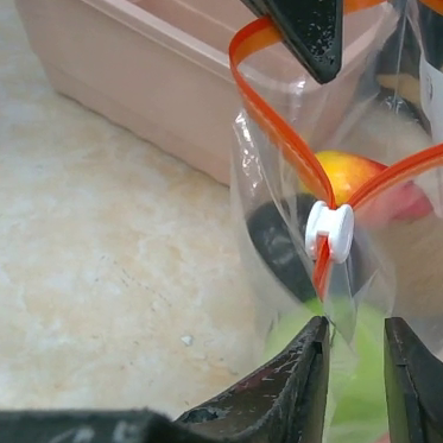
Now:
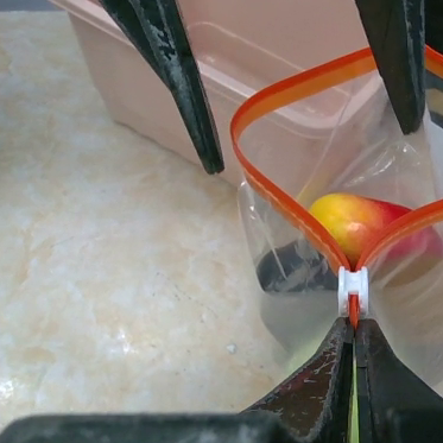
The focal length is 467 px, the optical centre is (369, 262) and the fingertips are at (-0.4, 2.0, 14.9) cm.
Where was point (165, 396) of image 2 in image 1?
[108, 392]
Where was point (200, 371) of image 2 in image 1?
[149, 364]
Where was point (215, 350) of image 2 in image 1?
[168, 342]
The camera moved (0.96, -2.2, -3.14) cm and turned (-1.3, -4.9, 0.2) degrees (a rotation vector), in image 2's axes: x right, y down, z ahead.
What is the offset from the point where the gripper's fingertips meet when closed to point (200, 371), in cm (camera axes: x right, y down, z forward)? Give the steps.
Match in image 1: (149, 364)
Lens distortion: small
With the camera's turn undone = (149, 364) rotated by (1.3, 4.9, -0.2) degrees = (197, 350)
Shift in y = 350 - 371 = -21 px
Pixels from centre = 350 - 262 = 88 px
Depth = (focal length * move down - pixels from centre * move ahead) / shift = (467 * (-2.2) - 88 * (-3.14)) / (-21) = (-1027.4 - (-276.32)) / (-21) = -751.08 / (-21) = 35.8 cm
Right of the camera = (x - centre x) * depth / focal length = (200 - 369) * 35.8 / 467 = -13.0 cm
Down from the camera = (y - centre y) * depth / focal length = (371 - 262) * 35.8 / 467 = 8.4 cm
From the fingertips = (right, down, depth) - fingertips = (-13.0, 8.4, 35.8) - (-0.4, 2.0, 14.9) = (-12.6, 6.4, 20.9) cm
Between the fingers? no
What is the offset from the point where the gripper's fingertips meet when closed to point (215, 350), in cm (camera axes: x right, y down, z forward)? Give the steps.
Match in image 1: (168, 342)
Lens distortion: small
With the camera's turn undone = (168, 342) rotated by (1.3, 4.9, -0.2) degrees = (215, 329)
Shift in y = 329 - 350 = -21 px
Pixels from centre = 329 - 262 = 67 px
Depth = (focal length * move down - pixels from centre * move ahead) / shift = (467 * (-2.2) - 67 * (-3.14)) / (-21) = (-1027.4 - (-210.38)) / (-21) = -817.02 / (-21) = 38.9 cm
Right of the camera = (x - centre x) * depth / focal length = (215 - 369) * 38.9 / 467 = -12.8 cm
Down from the camera = (y - centre y) * depth / focal length = (350 - 262) * 38.9 / 467 = 7.3 cm
From the fingertips = (right, down, depth) - fingertips = (-12.8, 7.3, 38.9) - (-0.4, 2.0, 14.9) = (-12.4, 5.3, 24.0) cm
Between the fingers? no
